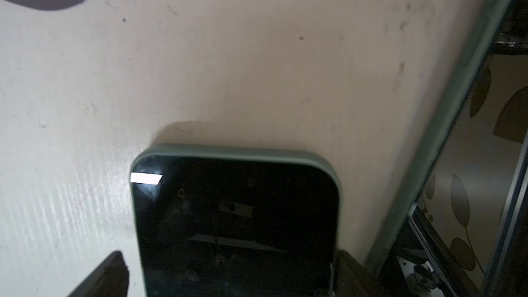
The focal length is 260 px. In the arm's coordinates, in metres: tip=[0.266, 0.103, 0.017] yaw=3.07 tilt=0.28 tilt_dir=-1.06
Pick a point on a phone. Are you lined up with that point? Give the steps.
Phone: pixel (237, 211)
Spot straight below the gripper: (228, 261)
Offset right in the picture: about 0.004 m
Offset up in the picture: about 0.020 m
Picture right, in the arm's axes = (cos(yaw), sin(yaw)) = (cos(3.07), sin(3.07)) = (-0.997, 0.072)
Picture up, in the arm's axes = (-sin(yaw), cos(yaw)) = (-0.072, -0.997)
Move = offset right * picture right + offset up * picture up = 0.004 * (-0.997, 0.072) + 0.020 * (-0.072, -0.997) = (-0.005, -0.020) m
Target = tip + move = (0.266, 0.103) + (-0.005, -0.020) = (0.261, 0.083) m
Length of the move = sqrt((-0.005)^2 + (-0.020)^2) = 0.021 m
Lined up (within 0.02 m)? 0.021 >= 0.02, so no
